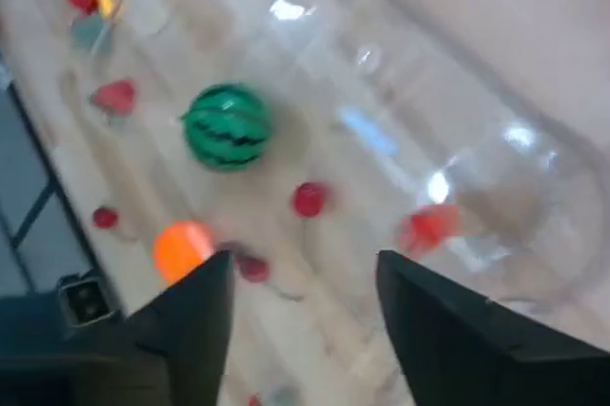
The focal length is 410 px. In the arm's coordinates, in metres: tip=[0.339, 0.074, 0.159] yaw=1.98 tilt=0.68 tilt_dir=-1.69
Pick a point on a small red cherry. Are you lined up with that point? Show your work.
Small red cherry: at (308, 198)
Spot straight below the gripper: (452, 221)
Gap right in the image ≈ -0.089 m
Gap up in the image ≈ 0.013 m
Image right, in the arm's axes = (cos(yaw), sin(yaw)) = (cos(1.98), sin(1.98)) = (-0.398, 0.917)
Image up, in the arm's axes = (-sin(yaw), cos(yaw)) = (-0.917, -0.398)
Move = gap right * image right + gap up * image up = -0.089 * (-0.398, 0.917) + 0.013 * (-0.917, -0.398) = (0.024, -0.087) m
Goal = tip + move = (0.339, 0.074) + (0.024, -0.087) = (0.363, -0.013) m
Distance to move = sqrt(0.024^2 + (-0.087)^2) = 0.090 m
Lined up (within 0.02 m)? 0.090 >= 0.02, so no
